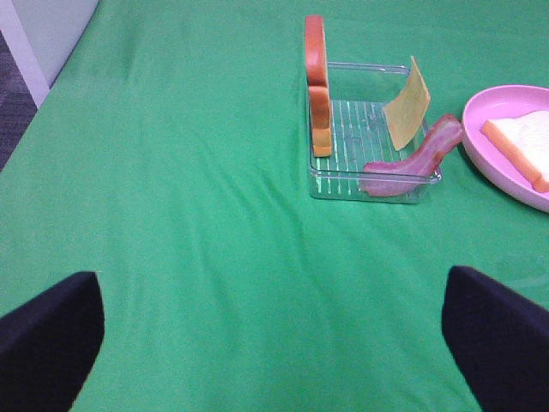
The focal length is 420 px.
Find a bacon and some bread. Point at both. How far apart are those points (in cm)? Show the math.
Bacon: at (444, 135), depth ≈ 43.0 cm
Bread: at (521, 137), depth ≈ 50.1 cm
Offset in the image plane ≈ 11.8 cm
Depth offset = 50.1 - 43.0 = 7.1 cm
Straight-line distance = √(offset in the image plane² + depth offset²) = √(11.8² + 7.1²) = 13.8 cm
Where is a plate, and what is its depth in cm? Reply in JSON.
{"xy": [509, 100], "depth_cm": 56.6}
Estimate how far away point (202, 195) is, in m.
0.459
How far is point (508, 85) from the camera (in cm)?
56.2
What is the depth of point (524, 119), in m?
0.525
